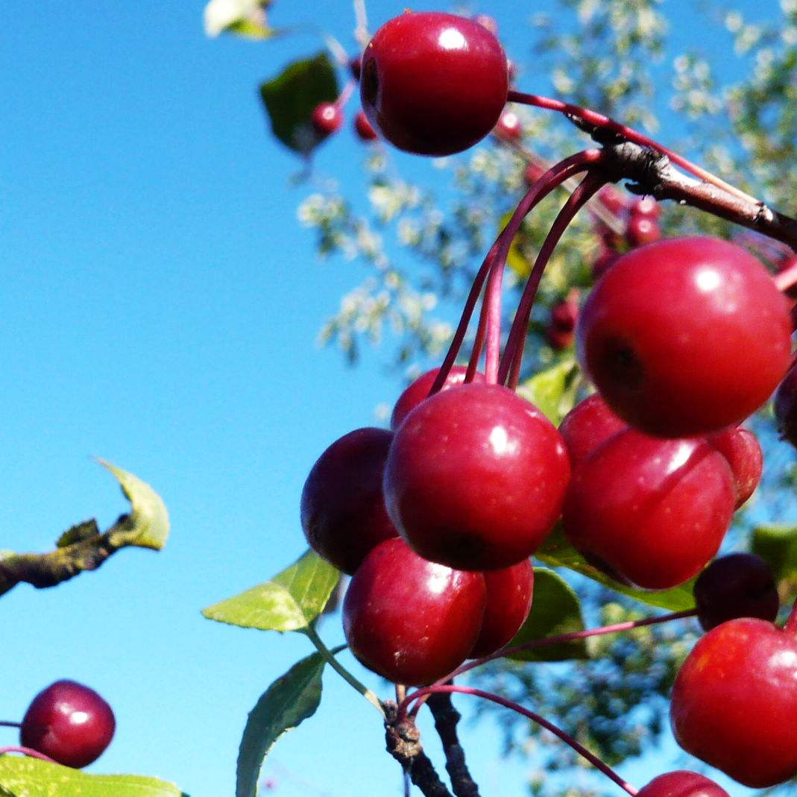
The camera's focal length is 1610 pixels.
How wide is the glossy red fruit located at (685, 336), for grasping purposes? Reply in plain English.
That'd be about 1.7 cm.
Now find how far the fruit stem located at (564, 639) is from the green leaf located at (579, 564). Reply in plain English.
Roughly 1.8 cm.
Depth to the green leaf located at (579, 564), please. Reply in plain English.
The camera is 18.0 cm from the green leaf located at (579, 564).
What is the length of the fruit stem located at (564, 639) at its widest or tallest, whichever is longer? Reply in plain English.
That's around 3.5 cm.
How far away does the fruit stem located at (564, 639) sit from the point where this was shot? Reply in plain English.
About 19.5 cm.
